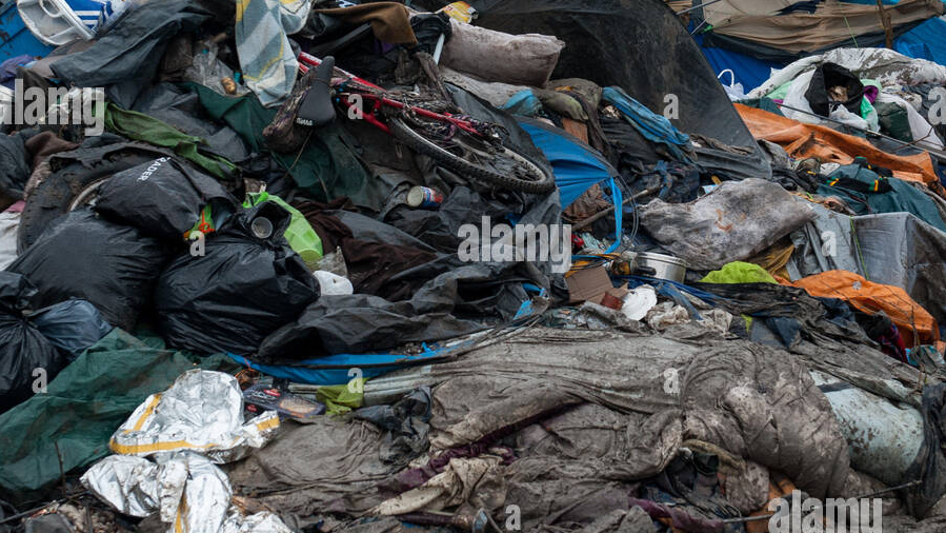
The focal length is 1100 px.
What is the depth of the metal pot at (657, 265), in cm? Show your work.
Endpoints: (635, 262), (686, 270)
True span ~ 26.4 cm
Span in the image = sqrt((686 - 635)**2 + (270 - 262)**2) = 52 px
Distance = focal length * true span / span in the image = 1100 * 26.4 / 52 = 558.5 cm
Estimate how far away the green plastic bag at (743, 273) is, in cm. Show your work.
Endpoints: (699, 280), (776, 279)
True span ~ 38.8 cm
Span in the image = sqrt((776 - 699)**2 + (280 - 279)**2) = 77 px
Distance = focal length * true span / span in the image = 1100 * 38.8 / 77 = 554.3 cm
